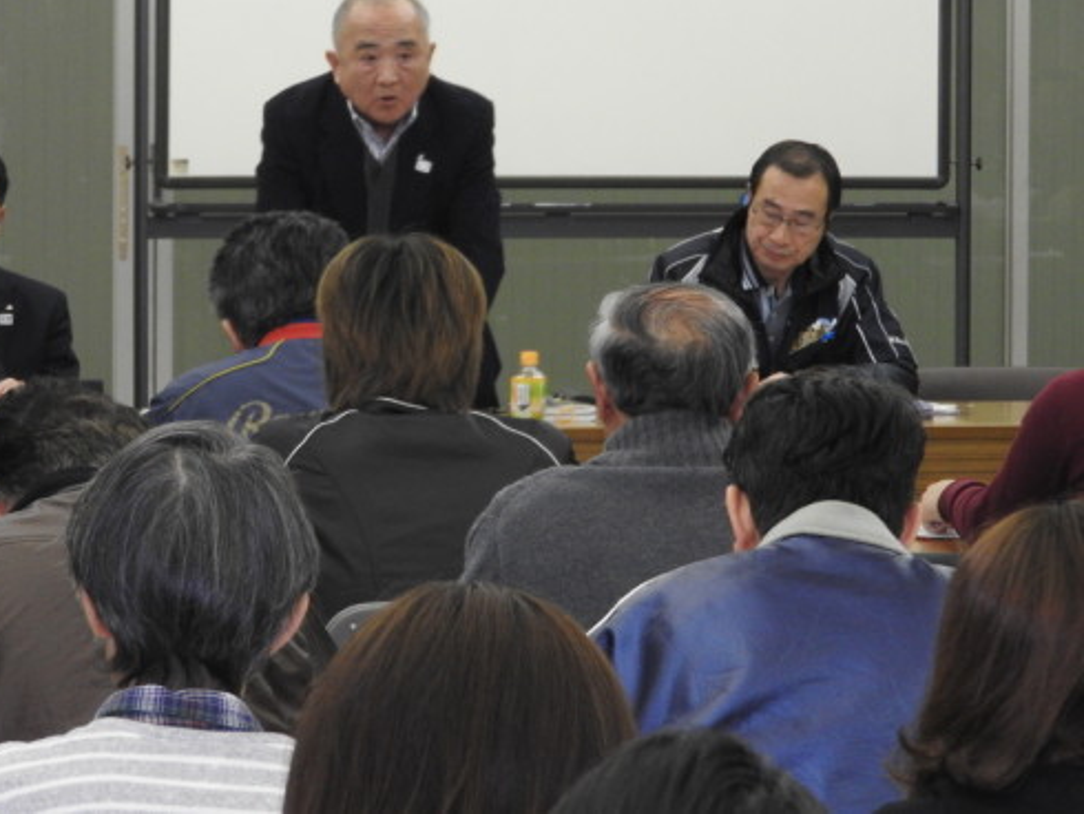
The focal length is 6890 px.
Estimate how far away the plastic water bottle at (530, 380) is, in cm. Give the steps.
Endpoints: (531, 349), (528, 418)
Actual size ≈ 12.2 cm
Size in pixels = √((531 − 528)² + (418 − 349)²) = 69 px
Distance = focal length × actual size / size in pixels = 6890 × 12.2 / 69 = 1218.2 cm
